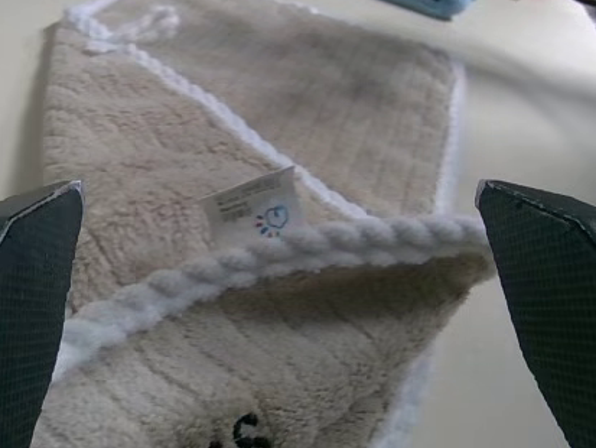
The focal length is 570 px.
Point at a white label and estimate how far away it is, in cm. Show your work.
Pixel: (253, 211)
Opposite edges: (207, 221), (297, 198)
Size in pixels = sqrt((297 - 207)^2 + (221 - 198)^2) = 93 px
Real size ≈ 2.6 cm
Depth = focal length * real size / size in pixels = 570 * 2.6 / 93 = 15.9 cm
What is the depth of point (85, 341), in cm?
13.3
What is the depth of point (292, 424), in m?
0.127
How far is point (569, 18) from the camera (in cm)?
54.8
